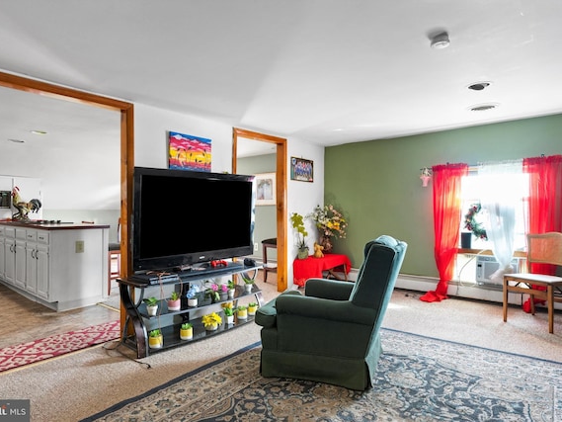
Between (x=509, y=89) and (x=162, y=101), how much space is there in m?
3.31

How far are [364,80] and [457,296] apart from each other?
11.3 ft

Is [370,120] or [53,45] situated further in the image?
[370,120]

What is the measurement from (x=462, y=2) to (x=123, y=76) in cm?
244

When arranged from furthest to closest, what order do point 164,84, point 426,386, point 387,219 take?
point 387,219
point 164,84
point 426,386

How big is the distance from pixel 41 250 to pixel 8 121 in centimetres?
157

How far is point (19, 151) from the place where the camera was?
204 inches

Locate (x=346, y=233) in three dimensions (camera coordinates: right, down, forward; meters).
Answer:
(1.10, 0.38, 5.96)

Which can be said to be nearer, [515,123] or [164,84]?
[164,84]

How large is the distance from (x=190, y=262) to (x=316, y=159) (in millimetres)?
3299

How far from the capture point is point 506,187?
14.6 ft

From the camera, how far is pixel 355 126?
4678 millimetres

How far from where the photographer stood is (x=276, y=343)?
253 centimetres

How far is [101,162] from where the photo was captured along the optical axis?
6.03 m

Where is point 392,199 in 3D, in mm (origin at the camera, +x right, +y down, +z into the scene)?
(1728, -183, 5482)

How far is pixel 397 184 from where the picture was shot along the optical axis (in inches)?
214

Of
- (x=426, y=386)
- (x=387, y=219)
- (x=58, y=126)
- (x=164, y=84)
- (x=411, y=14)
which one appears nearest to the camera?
(x=411, y=14)

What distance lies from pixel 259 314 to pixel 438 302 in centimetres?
308

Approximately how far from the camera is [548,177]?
4.17 m

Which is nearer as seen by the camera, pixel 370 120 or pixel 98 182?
pixel 370 120

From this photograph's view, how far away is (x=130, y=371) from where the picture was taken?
2.72 m

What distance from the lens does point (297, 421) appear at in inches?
79.8

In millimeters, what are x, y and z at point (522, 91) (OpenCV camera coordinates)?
(2306, -1139, 3387)
